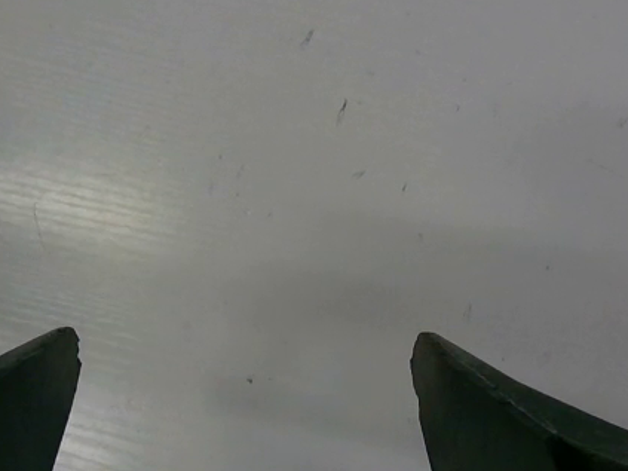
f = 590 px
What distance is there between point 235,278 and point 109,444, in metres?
0.087 m
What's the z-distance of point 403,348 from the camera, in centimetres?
24.6 cm
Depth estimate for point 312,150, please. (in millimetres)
255 mm
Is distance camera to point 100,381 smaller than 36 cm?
yes
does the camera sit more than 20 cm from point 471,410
no
